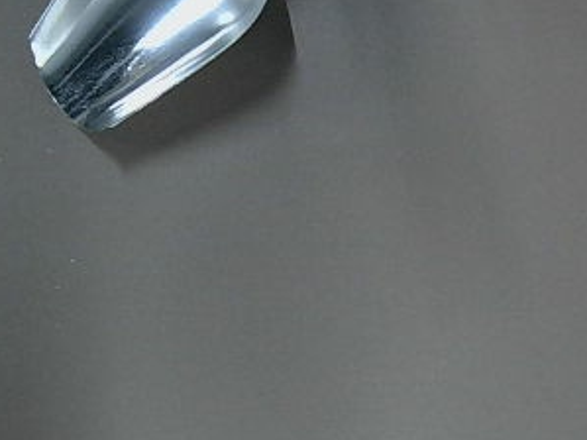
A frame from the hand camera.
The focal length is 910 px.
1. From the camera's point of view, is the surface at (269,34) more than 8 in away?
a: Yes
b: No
a
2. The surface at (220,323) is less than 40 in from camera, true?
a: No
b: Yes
b
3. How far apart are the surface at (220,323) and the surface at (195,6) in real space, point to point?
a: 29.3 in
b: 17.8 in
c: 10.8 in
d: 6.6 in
d
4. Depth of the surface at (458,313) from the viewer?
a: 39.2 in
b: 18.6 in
b
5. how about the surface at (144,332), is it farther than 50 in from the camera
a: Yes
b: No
b
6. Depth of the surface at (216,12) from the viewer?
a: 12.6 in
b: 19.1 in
b
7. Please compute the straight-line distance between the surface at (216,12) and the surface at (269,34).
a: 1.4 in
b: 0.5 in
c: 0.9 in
a
